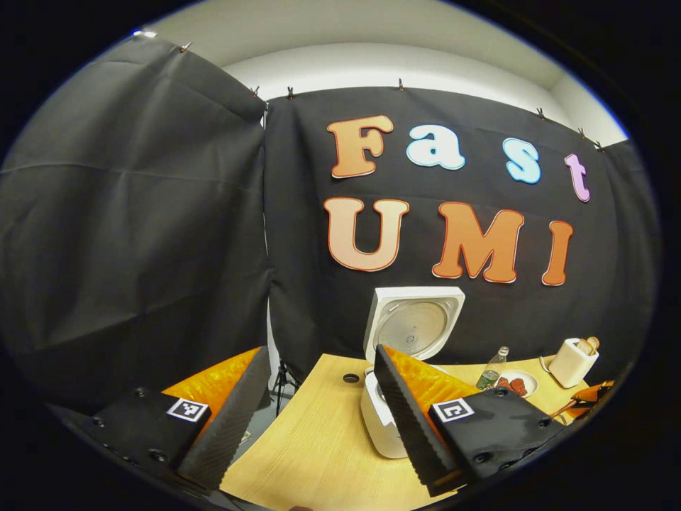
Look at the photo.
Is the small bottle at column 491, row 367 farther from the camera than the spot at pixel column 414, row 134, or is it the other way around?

The spot at pixel column 414, row 134.

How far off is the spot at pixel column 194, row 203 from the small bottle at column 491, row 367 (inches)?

Roughly 40.1 inches.

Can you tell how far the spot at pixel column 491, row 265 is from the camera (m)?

Roughly 0.718 metres.

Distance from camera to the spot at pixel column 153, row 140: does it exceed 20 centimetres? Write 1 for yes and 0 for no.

1

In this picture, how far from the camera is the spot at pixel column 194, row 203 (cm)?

Roughly 55.6 centimetres.

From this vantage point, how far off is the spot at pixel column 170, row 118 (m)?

Roughly 0.397 metres.

